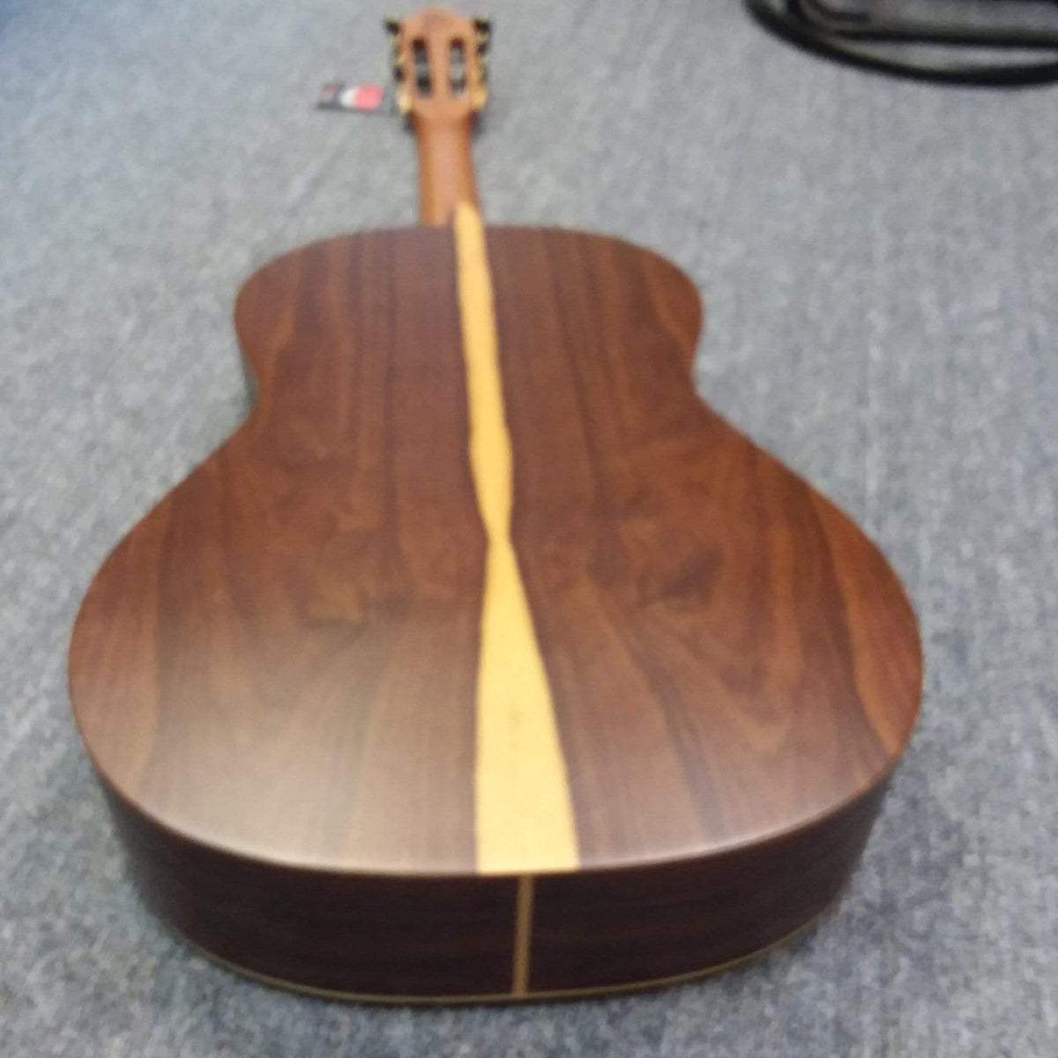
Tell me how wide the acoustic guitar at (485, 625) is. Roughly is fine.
~43 centimeters
